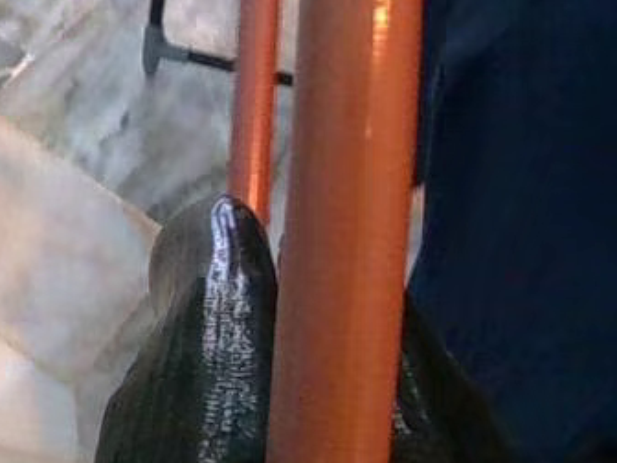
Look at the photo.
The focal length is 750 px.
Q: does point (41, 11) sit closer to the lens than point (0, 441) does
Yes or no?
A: No.
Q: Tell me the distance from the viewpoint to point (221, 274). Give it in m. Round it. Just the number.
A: 0.08
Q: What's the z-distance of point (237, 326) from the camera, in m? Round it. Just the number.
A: 0.07
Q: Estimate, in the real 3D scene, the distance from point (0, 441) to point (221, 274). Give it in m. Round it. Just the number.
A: 0.72
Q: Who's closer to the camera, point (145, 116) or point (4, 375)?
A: point (4, 375)
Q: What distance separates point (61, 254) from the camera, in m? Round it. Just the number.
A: 0.79
